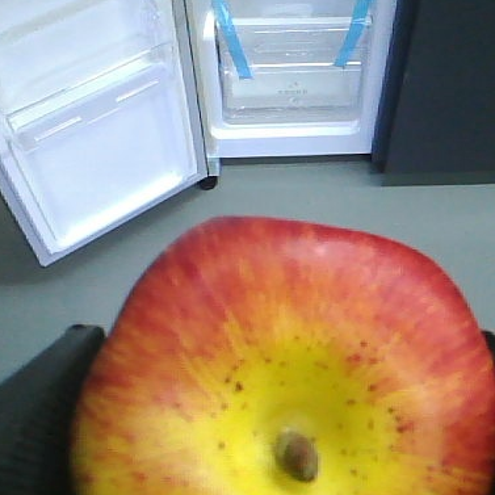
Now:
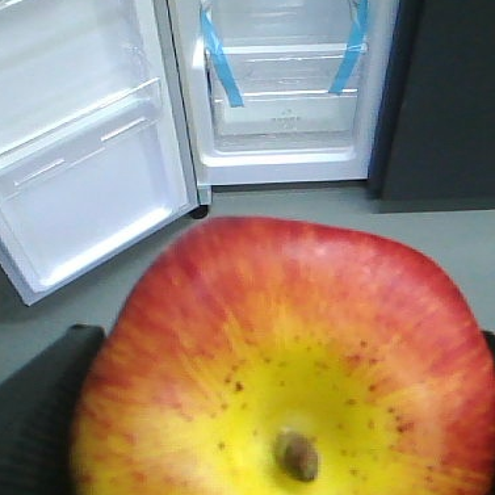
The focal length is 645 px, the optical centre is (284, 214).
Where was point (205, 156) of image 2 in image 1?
[214, 128]
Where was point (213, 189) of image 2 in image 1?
[221, 162]
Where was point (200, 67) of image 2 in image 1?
[210, 39]
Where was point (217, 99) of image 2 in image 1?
[226, 70]
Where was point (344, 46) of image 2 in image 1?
[349, 19]
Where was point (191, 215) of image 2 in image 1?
[200, 186]
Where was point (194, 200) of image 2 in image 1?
[204, 170]
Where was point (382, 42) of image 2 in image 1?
[385, 18]
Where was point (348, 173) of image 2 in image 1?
[352, 148]
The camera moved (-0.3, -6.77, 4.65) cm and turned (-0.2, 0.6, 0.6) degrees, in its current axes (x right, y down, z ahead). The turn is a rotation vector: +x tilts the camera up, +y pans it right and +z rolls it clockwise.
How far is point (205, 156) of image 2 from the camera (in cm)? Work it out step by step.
Match in image 1: (214, 128)
Lens distortion: small
With the camera's turn undone = (214, 128) rotated by (0.2, -0.6, -0.6) degrees = (206, 126)
Parallax in y = 126 - 156 = -30 px
Pixels from centre = 126 - 214 = -88 px
Depth = (focal length · move down - pixels from centre · move ahead) / parallax = (645 · (-6.77) - (-88) · 4.65) / (-30) = (-4366.65 - (-409.2)) / (-30) = -3957.45 / (-30) = 131.9 cm
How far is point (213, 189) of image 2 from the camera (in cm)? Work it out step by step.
Match in image 1: (221, 162)
Lens distortion: small
With the camera's turn undone = (221, 162) rotated by (0.2, -0.6, -0.6) degrees = (214, 160)
Parallax in y = 160 - 189 = -29 px
Pixels from centre = 160 - 214 = -54 px
Depth = (focal length · move down - pixels from centre · move ahead) / parallax = (645 · (-6.77) - (-54) · 4.65) / (-29) = (-4366.65 - (-251.1)) / (-29) = -4115.55 / (-29) = 141.9 cm
